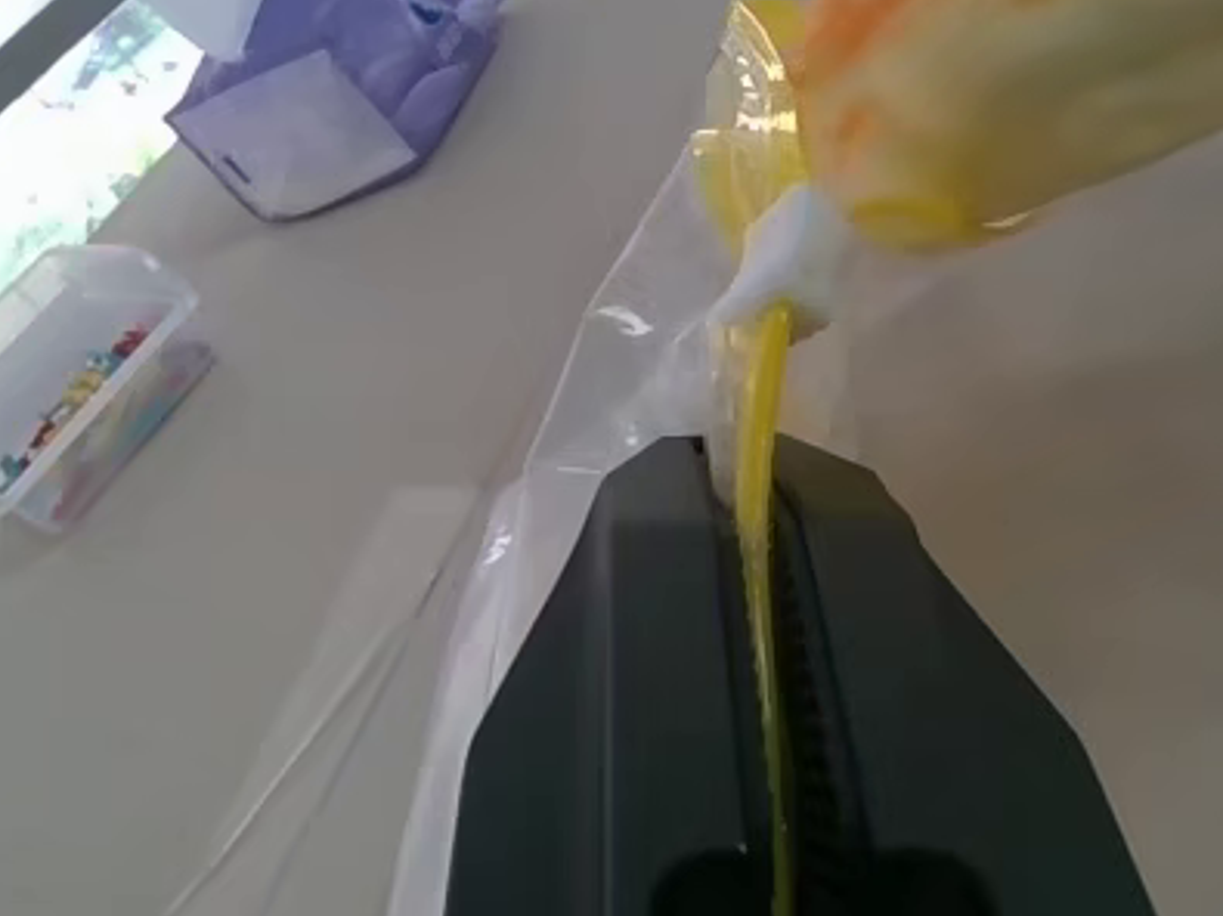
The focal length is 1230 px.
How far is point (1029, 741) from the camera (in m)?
0.066
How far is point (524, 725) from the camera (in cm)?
6.8
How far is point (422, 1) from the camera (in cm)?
47.7
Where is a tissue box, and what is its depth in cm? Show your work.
Position in the image: (369, 44)
Edges: (257, 12), (439, 141)
Size in pixels = sqrt((439 - 257)^2 + (141 - 12)^2) = 223 px
True size: about 8.1 cm
Distance from the camera = focal length * true size / size in pixels = 1230 * 8.1 / 223 = 44.7 cm
